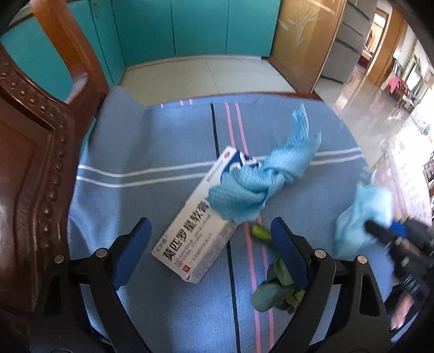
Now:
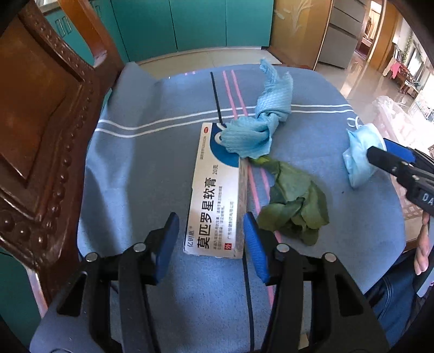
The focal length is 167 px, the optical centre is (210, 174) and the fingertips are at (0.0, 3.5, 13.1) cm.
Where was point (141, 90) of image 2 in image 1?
[128, 124]
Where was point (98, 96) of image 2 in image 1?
[74, 143]
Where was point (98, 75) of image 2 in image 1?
[73, 113]
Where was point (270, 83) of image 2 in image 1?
[295, 138]
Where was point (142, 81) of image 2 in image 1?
[129, 113]
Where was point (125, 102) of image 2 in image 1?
[109, 141]
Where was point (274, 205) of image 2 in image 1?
[270, 285]
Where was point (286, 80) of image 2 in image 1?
[314, 142]
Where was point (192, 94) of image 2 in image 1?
[188, 134]
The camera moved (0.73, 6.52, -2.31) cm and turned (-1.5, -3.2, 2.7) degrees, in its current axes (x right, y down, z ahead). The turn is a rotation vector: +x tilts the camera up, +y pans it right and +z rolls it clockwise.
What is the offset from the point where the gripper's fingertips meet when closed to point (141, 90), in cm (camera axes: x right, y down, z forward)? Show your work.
Same point in image 1: (128, 124)
Lens distortion: too large to triangulate
Estimated depth ~ 22.1 cm
Right of the camera ~ -10.7 cm
Down from the camera ~ -13.1 cm
Offset = (right, down, depth) - fingertips = (-10.7, -13.1, 22.1) - (0.0, 3.5, 13.1) = (-10.7, -16.6, 9.0) cm
Between the fingers? no
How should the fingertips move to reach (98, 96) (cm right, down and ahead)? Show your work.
Same point in image 1: (74, 143)
Lens distortion: too large to triangulate
Estimated depth ~ 14.4 cm
Right of the camera ~ -12.8 cm
Down from the camera ~ -8.9 cm
Offset = (right, down, depth) - fingertips = (-12.8, -8.9, 14.4) - (0.0, 3.5, 13.1) = (-12.8, -12.4, 1.3) cm
Between the fingers? no
